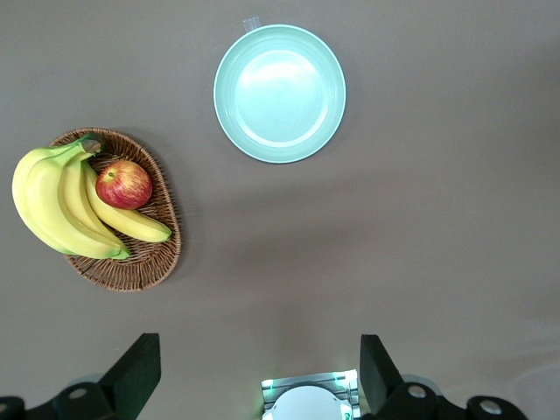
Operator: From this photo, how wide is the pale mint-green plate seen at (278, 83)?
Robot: 196 millimeters.
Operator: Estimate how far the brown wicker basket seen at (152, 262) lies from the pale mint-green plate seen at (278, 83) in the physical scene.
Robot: 365 millimeters.
